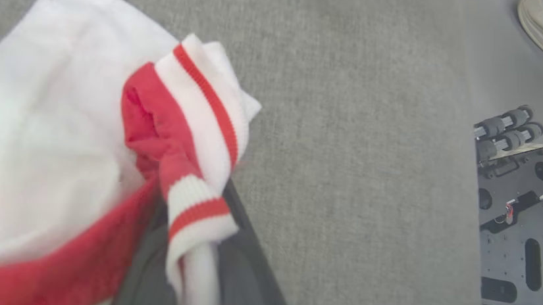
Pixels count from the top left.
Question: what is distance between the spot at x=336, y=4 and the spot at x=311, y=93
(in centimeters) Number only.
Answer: 5.0

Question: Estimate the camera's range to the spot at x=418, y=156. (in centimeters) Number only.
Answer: 15.2

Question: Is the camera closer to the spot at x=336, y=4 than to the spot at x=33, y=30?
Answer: No.

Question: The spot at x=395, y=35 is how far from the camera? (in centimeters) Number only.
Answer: 16.5

